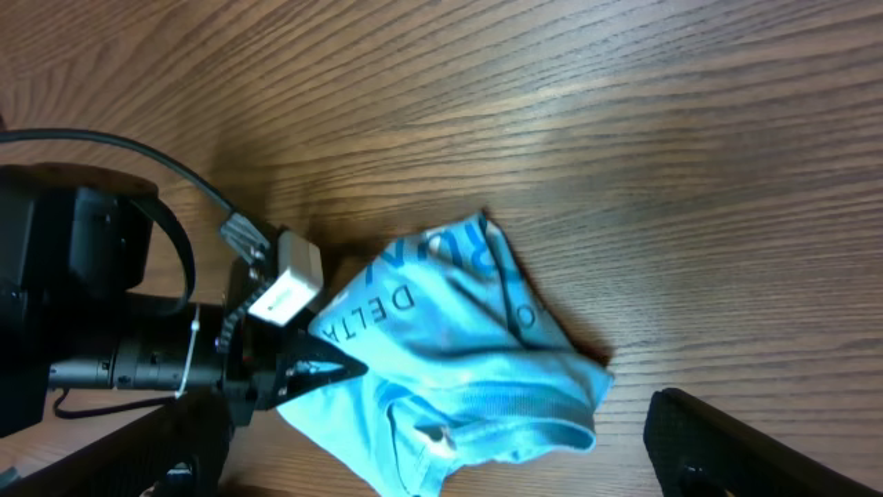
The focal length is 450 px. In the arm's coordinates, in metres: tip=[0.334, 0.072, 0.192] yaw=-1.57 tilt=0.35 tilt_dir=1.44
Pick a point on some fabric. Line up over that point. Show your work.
Fabric: at (479, 392)
Going straight down, the gripper lands at: (552, 187)
Offset right in the image: about -0.027 m
Offset up in the image: about -0.121 m
Image right, in the arm's axes = (cos(yaw), sin(yaw)) = (cos(-1.57), sin(-1.57)) = (0.001, -1.000)
Image up, in the arm's axes = (-sin(yaw), cos(yaw)) = (1.000, 0.001)
Move = offset right * image right + offset up * image up = -0.027 * (0.001, -1.000) + (-0.121) * (1.000, 0.001) = (-0.121, 0.027) m
Goal = tip + move = (0.334, 0.072) + (-0.121, 0.027) = (0.213, 0.099) m
Length of the move = sqrt((-0.121)^2 + 0.027^2) = 0.124 m
Already lined up (within 0.02 m)? 0.124 >= 0.02, so no
